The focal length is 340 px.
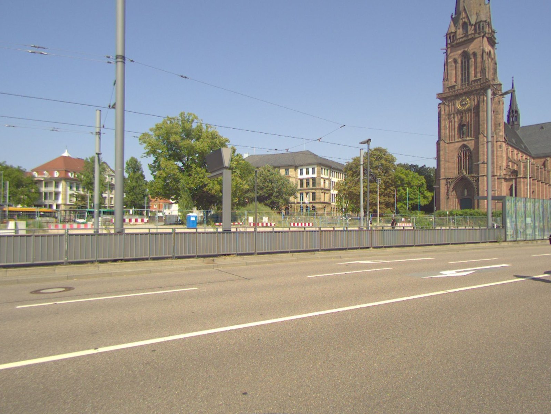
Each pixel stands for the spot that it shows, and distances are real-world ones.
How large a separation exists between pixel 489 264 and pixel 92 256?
11589 mm

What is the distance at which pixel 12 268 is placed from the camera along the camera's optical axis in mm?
8355

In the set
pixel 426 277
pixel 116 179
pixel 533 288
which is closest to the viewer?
pixel 533 288

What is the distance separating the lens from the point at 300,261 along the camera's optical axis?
11180mm

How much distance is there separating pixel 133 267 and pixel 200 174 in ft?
177

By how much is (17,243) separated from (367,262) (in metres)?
9.64

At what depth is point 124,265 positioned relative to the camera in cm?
958

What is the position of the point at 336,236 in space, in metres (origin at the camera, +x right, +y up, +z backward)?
(2.50, -1.15, -13.88)

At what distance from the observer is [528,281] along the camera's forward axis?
7382mm

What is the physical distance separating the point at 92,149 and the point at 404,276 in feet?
57.3

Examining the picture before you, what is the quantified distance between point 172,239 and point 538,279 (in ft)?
31.5

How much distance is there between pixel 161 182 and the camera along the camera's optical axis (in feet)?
199

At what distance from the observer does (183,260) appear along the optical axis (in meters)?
10.4

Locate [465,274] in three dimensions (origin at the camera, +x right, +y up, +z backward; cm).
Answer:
(466, -160, -831)

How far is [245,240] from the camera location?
11.8 m

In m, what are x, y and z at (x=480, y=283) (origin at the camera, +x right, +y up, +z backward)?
(4.32, -1.55, -7.12)

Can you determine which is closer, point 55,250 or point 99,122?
point 55,250

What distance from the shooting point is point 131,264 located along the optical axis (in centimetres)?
976

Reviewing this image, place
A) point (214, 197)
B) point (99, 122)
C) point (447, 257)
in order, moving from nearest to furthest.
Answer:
1. point (447, 257)
2. point (99, 122)
3. point (214, 197)

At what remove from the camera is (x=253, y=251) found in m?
11.9

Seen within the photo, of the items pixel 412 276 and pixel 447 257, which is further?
pixel 447 257

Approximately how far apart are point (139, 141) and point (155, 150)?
356 centimetres

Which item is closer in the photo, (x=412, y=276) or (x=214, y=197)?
(x=412, y=276)
